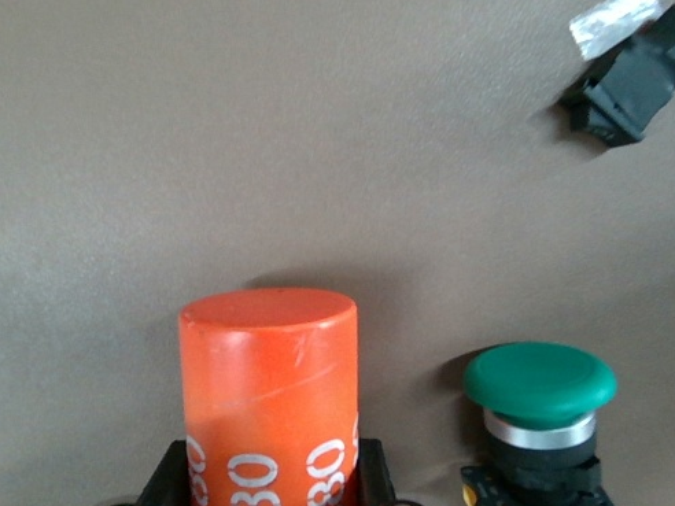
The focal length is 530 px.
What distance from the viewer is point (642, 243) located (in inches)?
6.37

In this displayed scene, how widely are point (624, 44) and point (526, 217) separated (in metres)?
0.051

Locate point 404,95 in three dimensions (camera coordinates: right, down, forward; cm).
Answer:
(1.9, -4.6, 15.6)

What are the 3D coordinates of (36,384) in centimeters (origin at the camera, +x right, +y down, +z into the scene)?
(-9.7, 4.2, 16.4)

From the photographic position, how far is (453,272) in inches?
6.38

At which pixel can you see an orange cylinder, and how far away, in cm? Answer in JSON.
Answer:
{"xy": [269, 413], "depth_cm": 11.5}

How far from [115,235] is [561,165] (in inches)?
5.30

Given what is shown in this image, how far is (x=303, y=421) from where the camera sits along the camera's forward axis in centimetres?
11.8

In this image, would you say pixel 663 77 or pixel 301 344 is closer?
pixel 301 344

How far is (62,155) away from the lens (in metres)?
0.157

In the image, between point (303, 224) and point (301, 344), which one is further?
point (303, 224)

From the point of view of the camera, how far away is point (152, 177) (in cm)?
15.8

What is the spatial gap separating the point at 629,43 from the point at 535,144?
1.31 inches

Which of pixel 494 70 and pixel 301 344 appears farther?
pixel 494 70

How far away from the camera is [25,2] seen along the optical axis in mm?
152

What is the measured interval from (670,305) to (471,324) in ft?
0.196

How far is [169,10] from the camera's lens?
153mm

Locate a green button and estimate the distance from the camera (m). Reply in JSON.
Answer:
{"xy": [539, 434], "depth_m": 0.139}

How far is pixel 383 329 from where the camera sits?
16.4cm
